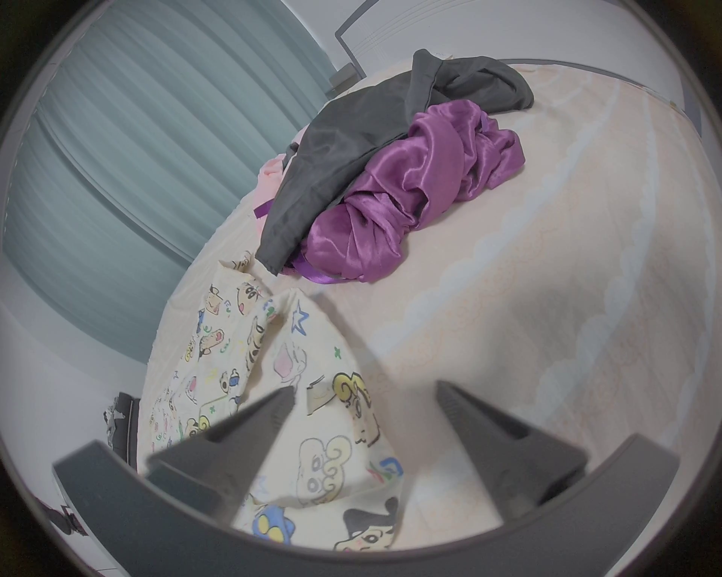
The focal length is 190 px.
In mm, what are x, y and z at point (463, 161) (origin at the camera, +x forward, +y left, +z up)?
(110, -71, 88)

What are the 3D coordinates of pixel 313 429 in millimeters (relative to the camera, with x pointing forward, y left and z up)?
(99, 28, -85)

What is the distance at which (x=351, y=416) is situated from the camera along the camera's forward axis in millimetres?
96

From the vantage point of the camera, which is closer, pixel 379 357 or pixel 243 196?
pixel 379 357

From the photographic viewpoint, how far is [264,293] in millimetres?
200

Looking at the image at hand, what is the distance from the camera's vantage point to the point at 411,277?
0.126 m

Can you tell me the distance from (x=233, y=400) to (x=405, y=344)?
0.516ft

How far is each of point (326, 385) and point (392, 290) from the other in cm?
7.4

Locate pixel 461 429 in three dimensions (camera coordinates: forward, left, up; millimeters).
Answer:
(65, -43, -59)

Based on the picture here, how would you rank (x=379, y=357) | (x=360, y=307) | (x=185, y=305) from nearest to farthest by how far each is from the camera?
(x=379, y=357)
(x=360, y=307)
(x=185, y=305)

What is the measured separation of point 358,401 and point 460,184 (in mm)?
157

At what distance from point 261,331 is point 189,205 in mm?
1542

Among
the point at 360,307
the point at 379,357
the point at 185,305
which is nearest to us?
the point at 379,357

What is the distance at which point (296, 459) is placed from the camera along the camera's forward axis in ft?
0.301

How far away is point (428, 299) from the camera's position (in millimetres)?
112

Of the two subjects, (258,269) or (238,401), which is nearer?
(238,401)

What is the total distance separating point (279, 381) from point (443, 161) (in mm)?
192

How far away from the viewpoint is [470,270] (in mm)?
106

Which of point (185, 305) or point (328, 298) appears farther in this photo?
point (185, 305)

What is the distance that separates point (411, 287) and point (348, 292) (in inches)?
1.95

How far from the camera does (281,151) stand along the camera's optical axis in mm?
1117

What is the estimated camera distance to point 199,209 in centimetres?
106.7

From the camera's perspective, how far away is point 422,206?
13.2 centimetres
